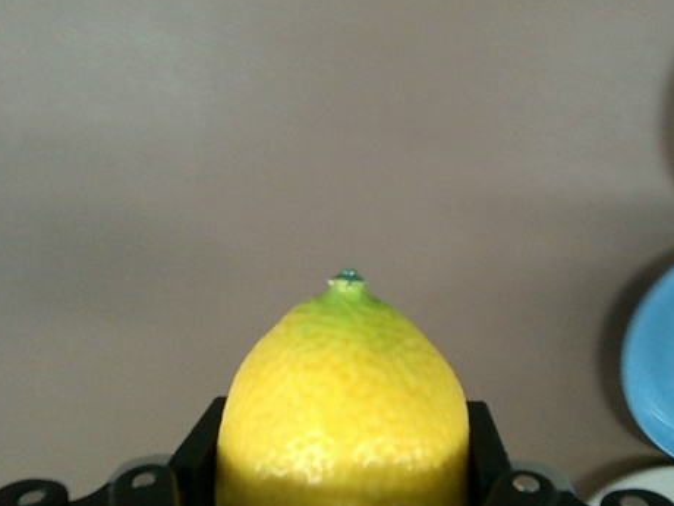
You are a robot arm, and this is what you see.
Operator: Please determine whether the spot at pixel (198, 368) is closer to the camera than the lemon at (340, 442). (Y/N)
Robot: N.
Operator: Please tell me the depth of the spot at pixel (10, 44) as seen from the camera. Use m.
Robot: 0.438 m.
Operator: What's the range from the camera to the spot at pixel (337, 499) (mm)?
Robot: 109 mm.
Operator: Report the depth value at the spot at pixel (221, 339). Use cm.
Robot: 48.4 cm.
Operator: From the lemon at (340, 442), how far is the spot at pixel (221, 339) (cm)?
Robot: 38.6 cm.
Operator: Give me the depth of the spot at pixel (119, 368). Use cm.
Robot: 49.6 cm.
